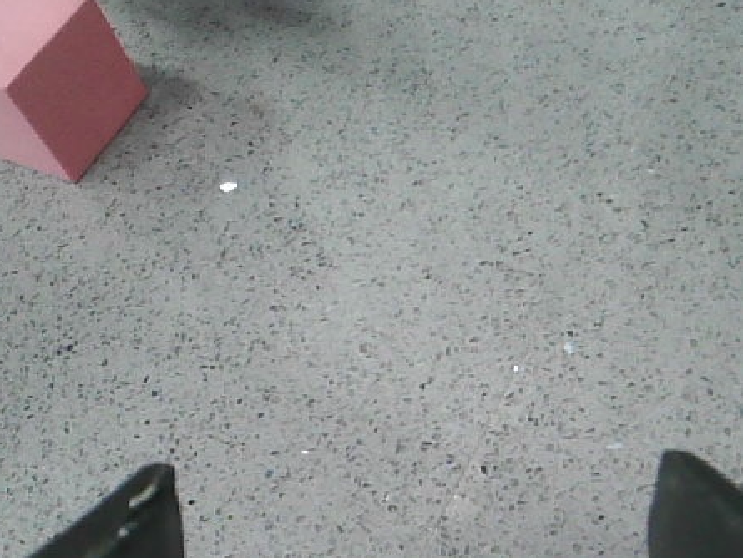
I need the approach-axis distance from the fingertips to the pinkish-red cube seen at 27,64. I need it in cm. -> ~24.7 centimetres
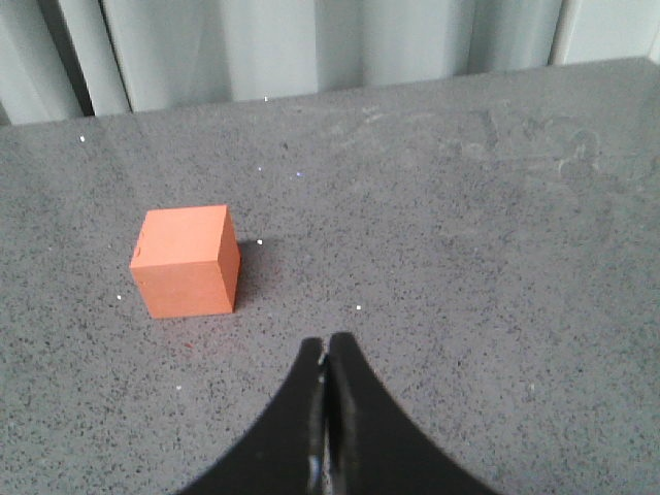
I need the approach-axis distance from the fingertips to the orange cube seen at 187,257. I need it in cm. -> ~22.3 centimetres
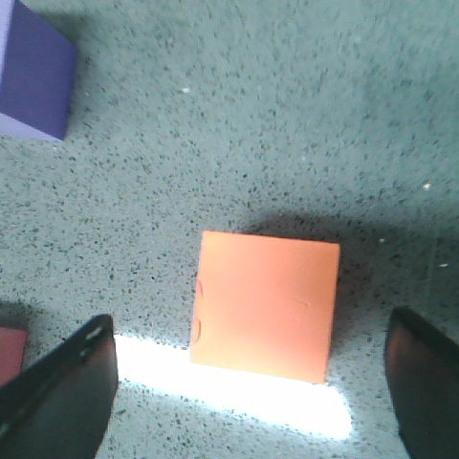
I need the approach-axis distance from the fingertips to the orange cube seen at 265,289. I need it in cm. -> ~8.2 centimetres
